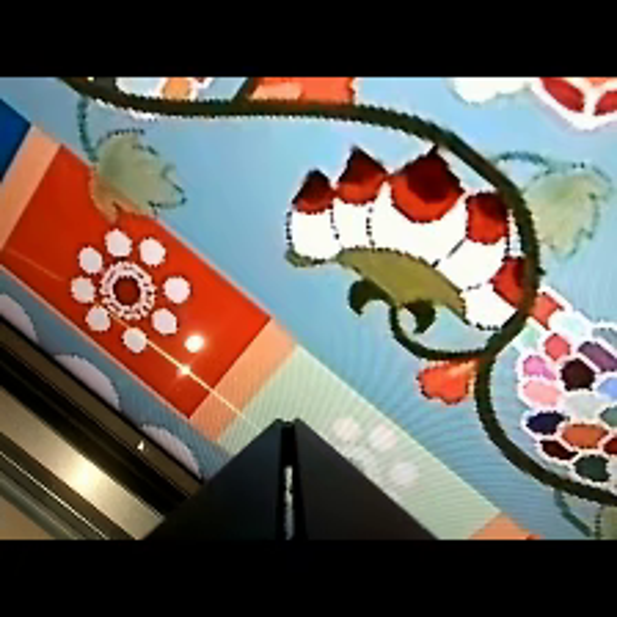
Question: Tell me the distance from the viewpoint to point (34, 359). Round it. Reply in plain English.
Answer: The distance from the camera to point (34, 359) comes out to 37 centimeters.

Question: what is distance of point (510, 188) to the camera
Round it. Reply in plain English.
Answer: The distance from the camera to point (510, 188) comes out to 28 centimeters.

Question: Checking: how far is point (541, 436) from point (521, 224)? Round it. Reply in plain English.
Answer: The segment joining point (541, 436) and point (521, 224) has a length of 11 centimeters.

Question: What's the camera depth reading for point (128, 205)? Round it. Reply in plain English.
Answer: In this image, the depth of point (128, 205) is roughly 32 centimeters.

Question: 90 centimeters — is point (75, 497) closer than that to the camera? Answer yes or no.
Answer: yes

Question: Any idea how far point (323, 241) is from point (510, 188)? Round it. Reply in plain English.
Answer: The actual distance between point (323, 241) and point (510, 188) is close to 9 centimeters.

